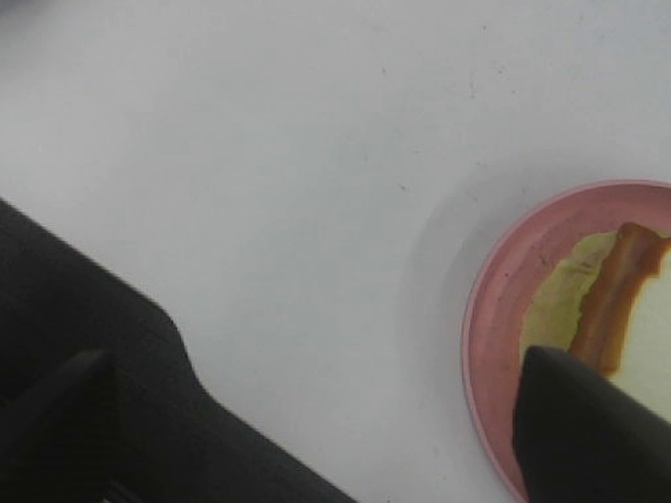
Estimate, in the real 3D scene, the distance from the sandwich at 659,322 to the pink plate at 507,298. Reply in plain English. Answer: 7.3 centimeters
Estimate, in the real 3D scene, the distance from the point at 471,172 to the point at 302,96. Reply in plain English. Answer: 11.3 centimeters
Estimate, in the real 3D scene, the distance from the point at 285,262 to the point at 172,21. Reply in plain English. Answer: 17.3 centimeters
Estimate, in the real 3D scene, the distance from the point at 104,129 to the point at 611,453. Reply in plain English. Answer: 35.8 centimeters
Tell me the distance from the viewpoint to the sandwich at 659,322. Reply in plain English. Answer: Roughly 32.9 centimeters.
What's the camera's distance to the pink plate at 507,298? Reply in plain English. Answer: Around 36.7 centimeters.
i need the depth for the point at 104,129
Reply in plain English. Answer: The depth is 38.9 centimeters.
